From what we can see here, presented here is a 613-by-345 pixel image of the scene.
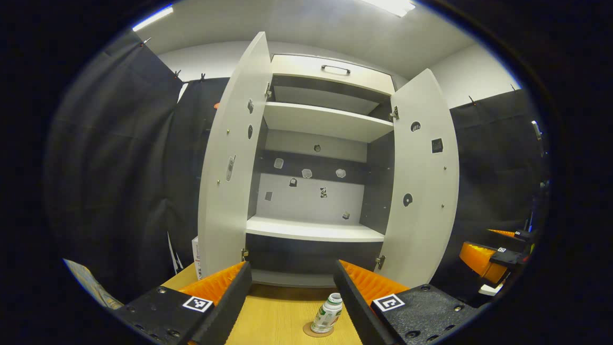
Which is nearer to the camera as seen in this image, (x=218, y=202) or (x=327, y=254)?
(x=218, y=202)

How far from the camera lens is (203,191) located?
22.1 cm

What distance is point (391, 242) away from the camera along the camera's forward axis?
1.467ft

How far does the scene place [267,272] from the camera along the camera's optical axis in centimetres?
48.7

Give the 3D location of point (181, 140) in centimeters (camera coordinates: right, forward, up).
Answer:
(-81.5, 87.8, 25.8)

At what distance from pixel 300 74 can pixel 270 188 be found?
562mm

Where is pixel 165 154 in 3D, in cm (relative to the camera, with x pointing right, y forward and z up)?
(-91.6, 81.8, 15.2)

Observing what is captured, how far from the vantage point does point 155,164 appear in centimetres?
72.1

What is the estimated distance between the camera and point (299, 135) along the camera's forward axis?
78.4 cm

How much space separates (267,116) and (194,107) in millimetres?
764

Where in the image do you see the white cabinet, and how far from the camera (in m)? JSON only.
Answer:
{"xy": [316, 230], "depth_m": 0.546}

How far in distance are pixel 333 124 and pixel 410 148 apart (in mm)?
314

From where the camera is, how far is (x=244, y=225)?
1.388 ft

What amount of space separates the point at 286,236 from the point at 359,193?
0.47 metres

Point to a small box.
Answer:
(196, 254)

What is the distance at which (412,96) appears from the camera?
1.395 ft

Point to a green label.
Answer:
[326, 316]

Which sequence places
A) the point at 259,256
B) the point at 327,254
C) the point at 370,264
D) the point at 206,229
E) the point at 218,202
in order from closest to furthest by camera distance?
the point at 206,229, the point at 218,202, the point at 370,264, the point at 259,256, the point at 327,254

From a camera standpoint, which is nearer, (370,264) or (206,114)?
(370,264)

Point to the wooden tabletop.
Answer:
[279,328]

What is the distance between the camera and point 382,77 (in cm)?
58.4
